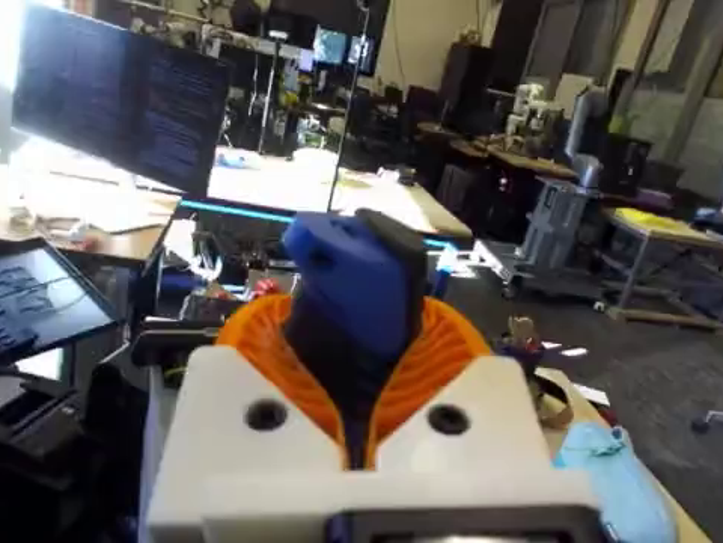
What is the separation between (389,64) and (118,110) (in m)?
5.710

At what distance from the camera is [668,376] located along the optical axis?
3729 millimetres

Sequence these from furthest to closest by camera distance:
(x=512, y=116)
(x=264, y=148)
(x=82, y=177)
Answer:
(x=512, y=116), (x=264, y=148), (x=82, y=177)

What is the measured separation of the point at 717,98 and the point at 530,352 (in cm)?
655.0

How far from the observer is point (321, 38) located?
19.284ft

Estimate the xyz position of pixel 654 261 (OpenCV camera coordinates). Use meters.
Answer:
(2.808, -0.096, 5.419)

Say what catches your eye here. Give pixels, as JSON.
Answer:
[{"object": "barrel", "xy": [356, 287]}]

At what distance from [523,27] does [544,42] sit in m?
0.331

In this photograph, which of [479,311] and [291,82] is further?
[291,82]

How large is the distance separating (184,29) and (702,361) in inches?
218.97

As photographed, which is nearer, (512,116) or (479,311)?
(479,311)

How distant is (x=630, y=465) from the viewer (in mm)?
689

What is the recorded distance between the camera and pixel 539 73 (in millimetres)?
6939

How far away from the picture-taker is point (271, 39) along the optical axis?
5.416m

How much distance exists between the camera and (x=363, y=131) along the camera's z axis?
6.969 metres

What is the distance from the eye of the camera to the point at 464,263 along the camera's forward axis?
513.4cm

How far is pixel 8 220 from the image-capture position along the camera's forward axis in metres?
1.497

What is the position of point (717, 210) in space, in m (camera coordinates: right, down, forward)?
(3.189, -0.550, 5.072)
